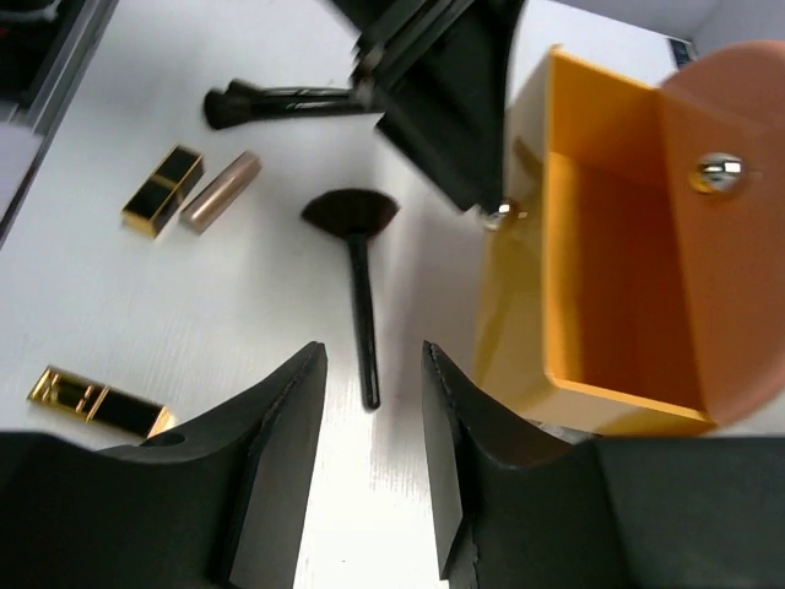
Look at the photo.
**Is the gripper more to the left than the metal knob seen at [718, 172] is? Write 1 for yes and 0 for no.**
1

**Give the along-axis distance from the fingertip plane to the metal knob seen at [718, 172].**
10.6 cm

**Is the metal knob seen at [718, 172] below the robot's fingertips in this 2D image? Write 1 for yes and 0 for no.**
0

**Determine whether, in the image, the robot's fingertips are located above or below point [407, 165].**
below

